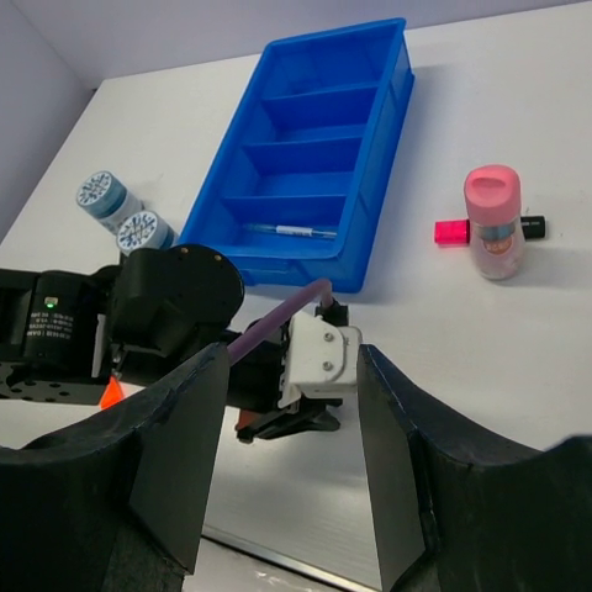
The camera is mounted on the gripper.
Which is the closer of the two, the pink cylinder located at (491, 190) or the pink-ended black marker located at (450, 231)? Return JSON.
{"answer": "pink cylinder"}

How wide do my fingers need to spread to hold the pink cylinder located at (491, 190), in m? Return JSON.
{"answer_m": 0.038}

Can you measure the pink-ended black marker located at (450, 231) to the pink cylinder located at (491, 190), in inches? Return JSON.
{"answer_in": 4.9}

